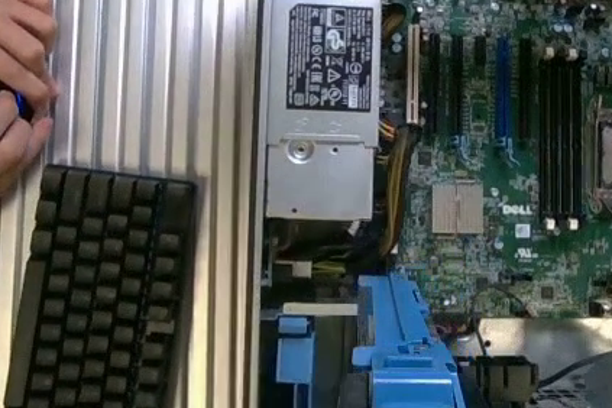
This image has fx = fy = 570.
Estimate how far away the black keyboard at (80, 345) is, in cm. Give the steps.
Real size ≈ 12.0 cm
Opposite edges: (15, 334), (169, 361)
Size in the image = √((169 - 15)² + (361 - 334)²) = 156 px
Depth = focal length × real size / size in the image = 570 × 12.0 / 156 = 43.8 cm
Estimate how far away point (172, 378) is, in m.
0.477
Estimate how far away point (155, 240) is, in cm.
45.9
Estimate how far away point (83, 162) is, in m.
0.488
